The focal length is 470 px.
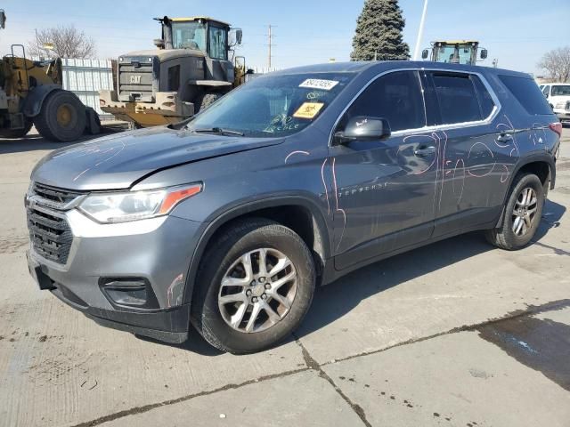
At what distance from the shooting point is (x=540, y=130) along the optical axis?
16.0 ft

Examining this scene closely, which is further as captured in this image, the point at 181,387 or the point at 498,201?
the point at 498,201

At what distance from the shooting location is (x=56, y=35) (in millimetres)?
52156

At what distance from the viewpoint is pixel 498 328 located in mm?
3410

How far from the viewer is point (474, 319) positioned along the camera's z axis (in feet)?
11.6

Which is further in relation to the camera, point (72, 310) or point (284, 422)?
point (72, 310)

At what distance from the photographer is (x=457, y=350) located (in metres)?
3.11

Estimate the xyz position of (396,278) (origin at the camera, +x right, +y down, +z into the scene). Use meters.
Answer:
(1.01, 0.59, 4.25)

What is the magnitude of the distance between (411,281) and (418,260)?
23.4 inches

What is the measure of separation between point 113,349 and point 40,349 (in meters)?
0.47

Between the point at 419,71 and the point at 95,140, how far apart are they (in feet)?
8.73

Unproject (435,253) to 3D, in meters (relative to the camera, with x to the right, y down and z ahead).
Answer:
(1.59, 0.42, 4.96)

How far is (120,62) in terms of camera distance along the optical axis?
1302 centimetres

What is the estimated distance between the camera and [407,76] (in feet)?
12.5

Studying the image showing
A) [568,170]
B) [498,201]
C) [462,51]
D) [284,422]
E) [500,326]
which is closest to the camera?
[284,422]

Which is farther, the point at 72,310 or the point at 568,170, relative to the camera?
the point at 568,170

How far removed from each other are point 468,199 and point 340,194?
5.34 feet

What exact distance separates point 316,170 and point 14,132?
1399 cm

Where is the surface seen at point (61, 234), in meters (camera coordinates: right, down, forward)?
(-1.24, 0.12, 2.61)

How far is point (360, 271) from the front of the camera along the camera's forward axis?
14.4 feet

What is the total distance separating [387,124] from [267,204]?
1055 mm

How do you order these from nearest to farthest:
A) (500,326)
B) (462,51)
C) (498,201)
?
1. (500,326)
2. (498,201)
3. (462,51)

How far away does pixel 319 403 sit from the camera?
8.42 feet
